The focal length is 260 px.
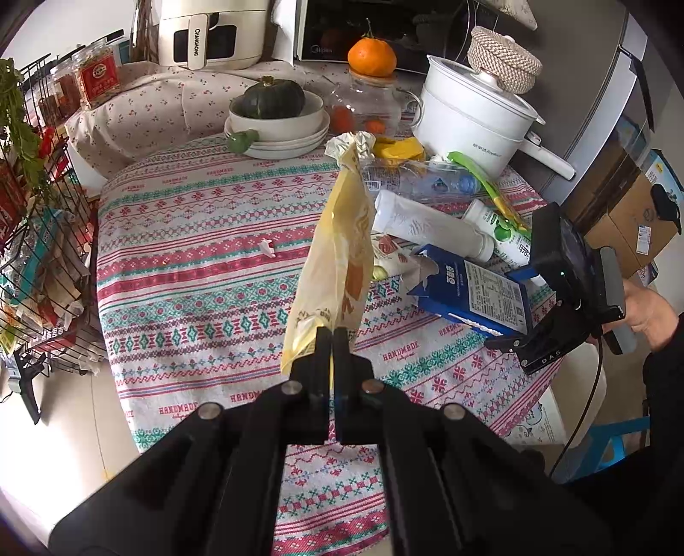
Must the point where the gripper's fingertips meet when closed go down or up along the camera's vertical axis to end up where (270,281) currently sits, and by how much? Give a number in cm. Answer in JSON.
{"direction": "up", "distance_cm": 2.2}

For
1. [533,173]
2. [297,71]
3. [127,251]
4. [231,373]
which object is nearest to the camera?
[231,373]

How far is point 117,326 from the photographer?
19.6cm

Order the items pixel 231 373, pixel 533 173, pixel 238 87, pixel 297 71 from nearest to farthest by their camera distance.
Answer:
pixel 231 373
pixel 238 87
pixel 297 71
pixel 533 173

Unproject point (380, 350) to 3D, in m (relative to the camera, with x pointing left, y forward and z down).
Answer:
(-0.046, 0.236, 0.077)

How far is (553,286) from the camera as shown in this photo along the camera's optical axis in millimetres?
175

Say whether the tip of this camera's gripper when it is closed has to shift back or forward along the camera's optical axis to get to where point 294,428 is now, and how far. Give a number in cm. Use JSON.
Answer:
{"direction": "back", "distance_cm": 6.2}

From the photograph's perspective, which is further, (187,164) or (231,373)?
(187,164)

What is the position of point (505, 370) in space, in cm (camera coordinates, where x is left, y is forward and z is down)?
(-20.0, 23.6, 11.5)

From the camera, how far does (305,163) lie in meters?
0.38

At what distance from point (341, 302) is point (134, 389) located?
0.679ft

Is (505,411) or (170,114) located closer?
(505,411)

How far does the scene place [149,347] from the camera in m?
0.19

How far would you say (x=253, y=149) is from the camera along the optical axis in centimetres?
33.6

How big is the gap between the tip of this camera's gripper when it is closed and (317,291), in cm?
2.4

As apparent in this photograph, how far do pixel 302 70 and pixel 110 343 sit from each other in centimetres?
55.9

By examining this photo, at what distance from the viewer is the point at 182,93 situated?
13.59 inches

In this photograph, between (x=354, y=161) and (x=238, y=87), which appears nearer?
(x=354, y=161)

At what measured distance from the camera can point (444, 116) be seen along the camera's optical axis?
0.36 meters

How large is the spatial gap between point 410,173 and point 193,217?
301mm

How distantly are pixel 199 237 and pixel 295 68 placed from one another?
16.23 inches

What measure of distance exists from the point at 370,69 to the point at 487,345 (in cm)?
41.5

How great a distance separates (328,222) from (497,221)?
0.926 ft

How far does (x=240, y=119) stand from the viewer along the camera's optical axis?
307 millimetres

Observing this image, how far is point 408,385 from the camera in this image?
8.65 inches

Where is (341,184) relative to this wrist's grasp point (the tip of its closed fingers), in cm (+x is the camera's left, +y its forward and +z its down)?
(-0.6, 1.5, -8.3)

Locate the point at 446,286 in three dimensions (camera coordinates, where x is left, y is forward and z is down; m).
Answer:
(-0.119, 0.251, 0.018)
